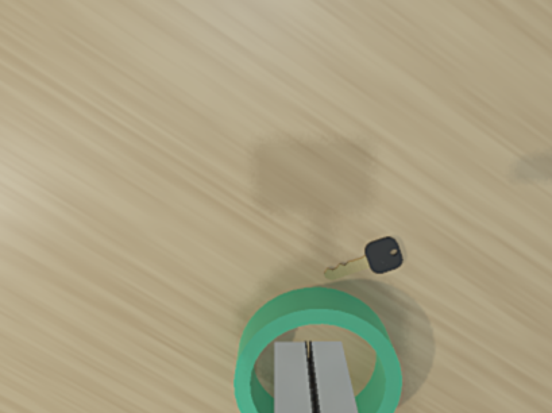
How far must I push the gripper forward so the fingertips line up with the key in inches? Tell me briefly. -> Around 4.3 inches to go.
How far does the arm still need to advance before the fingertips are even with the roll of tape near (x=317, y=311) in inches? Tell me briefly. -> Looks like 3.5 inches.
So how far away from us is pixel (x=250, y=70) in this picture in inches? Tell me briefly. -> It's 8.9 inches away.
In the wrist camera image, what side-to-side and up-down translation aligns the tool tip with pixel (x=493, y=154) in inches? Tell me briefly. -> 4.4 inches to the right and 1.5 inches up.
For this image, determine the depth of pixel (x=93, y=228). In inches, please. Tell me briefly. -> It's about 9.6 inches away.
